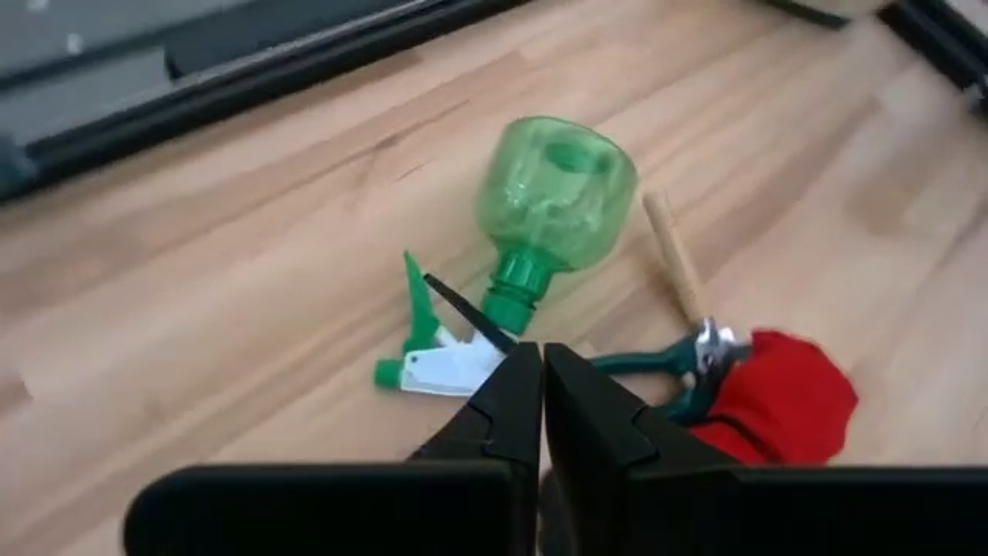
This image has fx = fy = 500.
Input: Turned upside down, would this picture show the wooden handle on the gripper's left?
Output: yes
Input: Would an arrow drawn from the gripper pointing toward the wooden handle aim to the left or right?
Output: right
